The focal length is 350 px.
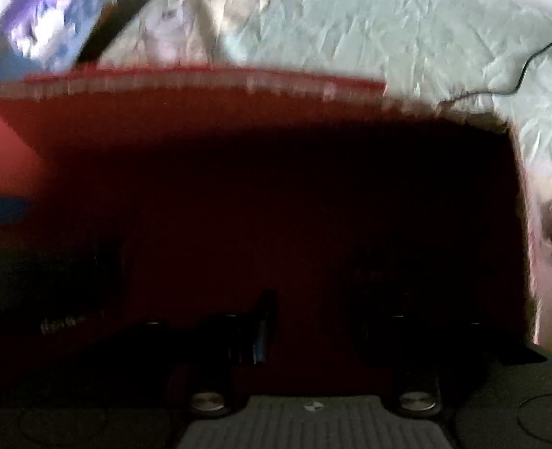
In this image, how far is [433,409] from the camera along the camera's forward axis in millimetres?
51

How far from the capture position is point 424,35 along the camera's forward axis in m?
0.31

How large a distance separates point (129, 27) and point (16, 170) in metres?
0.25

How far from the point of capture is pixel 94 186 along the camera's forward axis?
0.790 feet

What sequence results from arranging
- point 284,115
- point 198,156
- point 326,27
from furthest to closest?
1. point 326,27
2. point 198,156
3. point 284,115

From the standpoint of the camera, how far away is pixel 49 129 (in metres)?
0.18

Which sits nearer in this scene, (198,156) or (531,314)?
(531,314)

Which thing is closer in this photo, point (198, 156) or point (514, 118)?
point (198, 156)

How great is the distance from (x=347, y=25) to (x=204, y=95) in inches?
10.35

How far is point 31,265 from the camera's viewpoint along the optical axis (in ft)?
0.34

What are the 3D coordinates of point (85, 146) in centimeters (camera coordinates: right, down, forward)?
(-11.8, -4.6, 19.3)

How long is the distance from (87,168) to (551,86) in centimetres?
43.5

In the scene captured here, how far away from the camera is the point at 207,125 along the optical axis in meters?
0.15

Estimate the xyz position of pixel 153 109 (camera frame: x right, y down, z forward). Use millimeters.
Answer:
(-56, -50, 147)

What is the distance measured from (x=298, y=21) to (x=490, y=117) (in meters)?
0.29

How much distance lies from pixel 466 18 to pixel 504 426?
1.403ft

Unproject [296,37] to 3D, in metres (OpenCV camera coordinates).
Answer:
(0.016, -0.184, 0.318)

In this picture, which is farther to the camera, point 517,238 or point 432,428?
point 517,238

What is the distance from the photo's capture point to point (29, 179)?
0.715 ft

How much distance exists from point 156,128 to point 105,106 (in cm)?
2.8

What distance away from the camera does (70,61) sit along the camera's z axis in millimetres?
388

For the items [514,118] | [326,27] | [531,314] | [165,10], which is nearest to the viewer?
[531,314]

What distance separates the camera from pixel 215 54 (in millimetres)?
314
